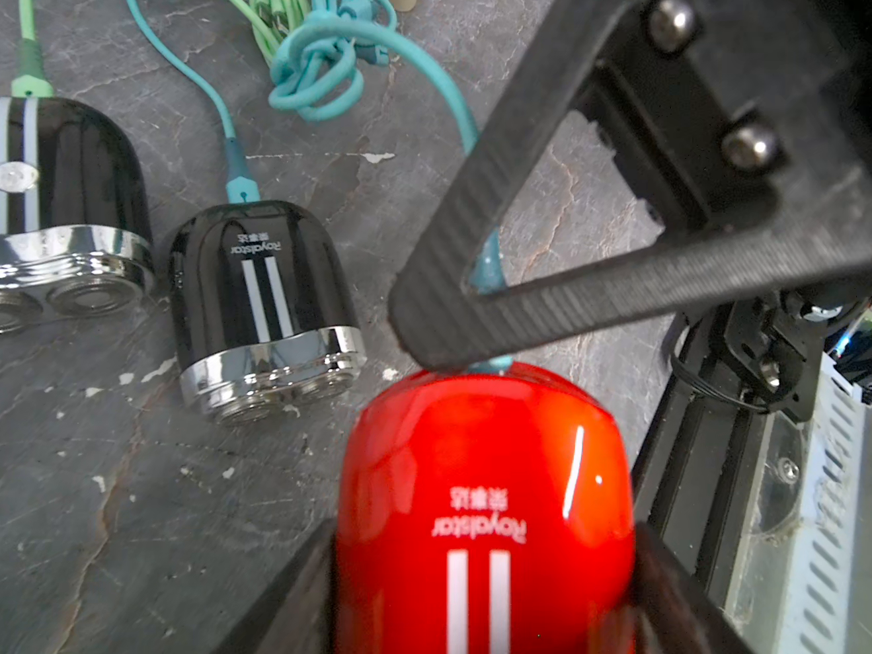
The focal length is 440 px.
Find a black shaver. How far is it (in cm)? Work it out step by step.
Location: (24, 212)
Opposite edges: (12, 98), (29, 324)
Size in the image = sqrt((29 - 12)^2 + (324 - 98)^2) = 227 px
True size: about 6.8 cm
Distance = focal length * true size / size in the image = 440 * 6.8 / 227 = 13.2 cm
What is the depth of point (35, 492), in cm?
13.0
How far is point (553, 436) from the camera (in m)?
0.07
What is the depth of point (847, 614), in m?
0.23
